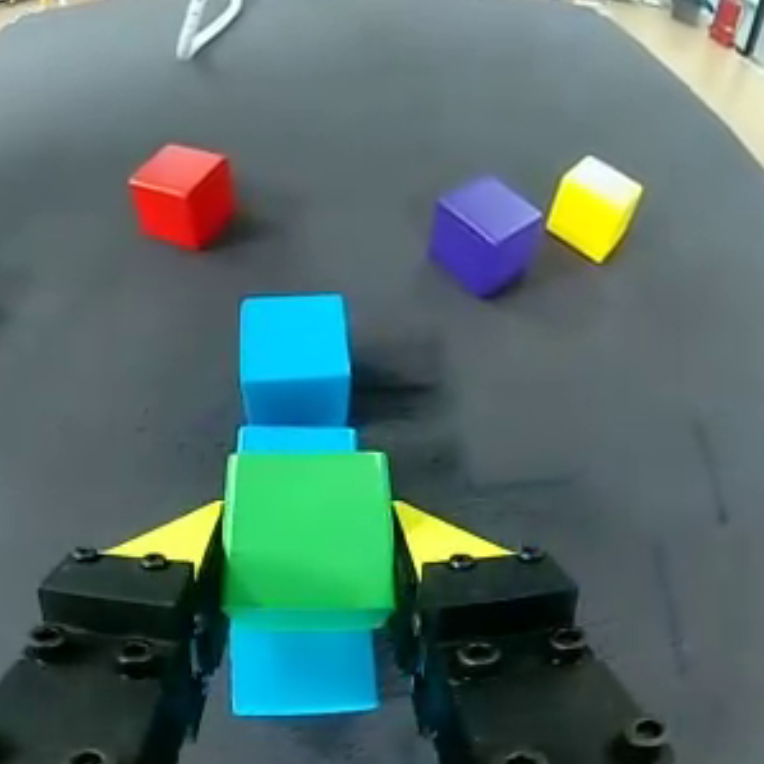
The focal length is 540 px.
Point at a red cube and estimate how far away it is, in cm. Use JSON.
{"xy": [185, 185], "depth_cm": 20.0}
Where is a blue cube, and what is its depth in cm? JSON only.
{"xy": [292, 338], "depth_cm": 15.1}
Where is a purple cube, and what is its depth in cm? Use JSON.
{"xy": [484, 228], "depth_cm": 18.5}
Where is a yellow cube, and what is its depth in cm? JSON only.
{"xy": [594, 205], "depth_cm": 20.4}
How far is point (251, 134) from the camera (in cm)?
27.9
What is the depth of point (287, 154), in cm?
26.5
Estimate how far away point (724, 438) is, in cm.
15.8
